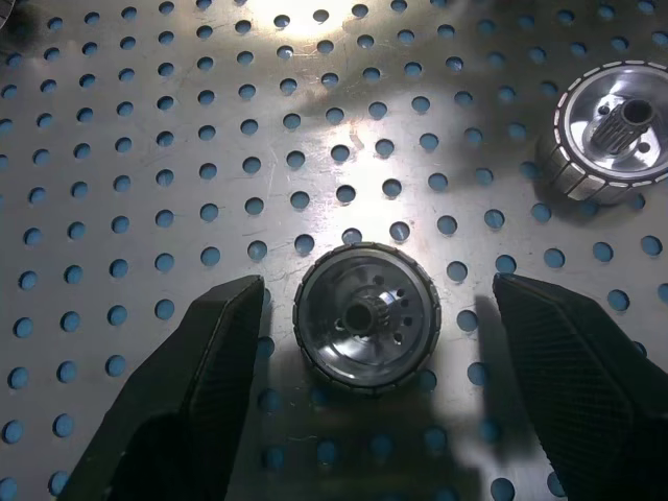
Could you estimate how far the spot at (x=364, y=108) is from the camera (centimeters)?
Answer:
14.0
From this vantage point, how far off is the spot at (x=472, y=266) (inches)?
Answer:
4.8
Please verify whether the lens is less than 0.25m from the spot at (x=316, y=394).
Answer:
Yes
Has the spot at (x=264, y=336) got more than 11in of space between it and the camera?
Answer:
No
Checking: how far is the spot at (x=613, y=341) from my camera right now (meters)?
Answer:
0.068
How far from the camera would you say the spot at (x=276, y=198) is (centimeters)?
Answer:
13.2
